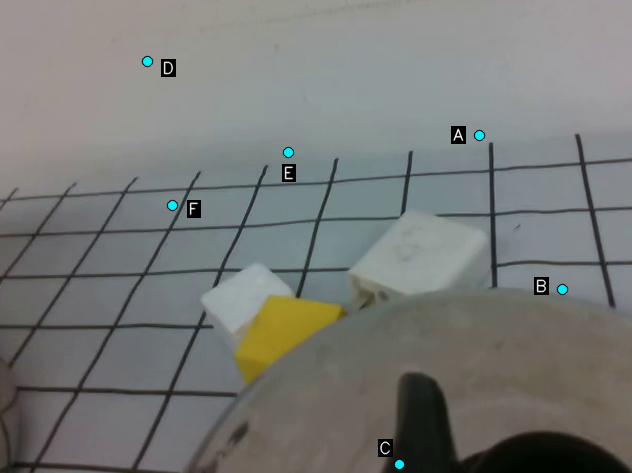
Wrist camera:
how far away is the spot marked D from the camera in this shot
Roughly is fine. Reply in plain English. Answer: It's 17 in away.
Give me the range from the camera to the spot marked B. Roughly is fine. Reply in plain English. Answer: About 12 in.
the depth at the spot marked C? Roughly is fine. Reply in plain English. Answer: The camera is 3 in from the spot marked C.
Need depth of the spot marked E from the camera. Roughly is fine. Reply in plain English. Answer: The camera is 18 in from the spot marked E.
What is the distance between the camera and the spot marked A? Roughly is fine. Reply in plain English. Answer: 17 in.
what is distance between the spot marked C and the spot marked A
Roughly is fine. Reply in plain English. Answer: Around 14 in, point to point.
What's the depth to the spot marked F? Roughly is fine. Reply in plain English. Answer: 18 in or so.
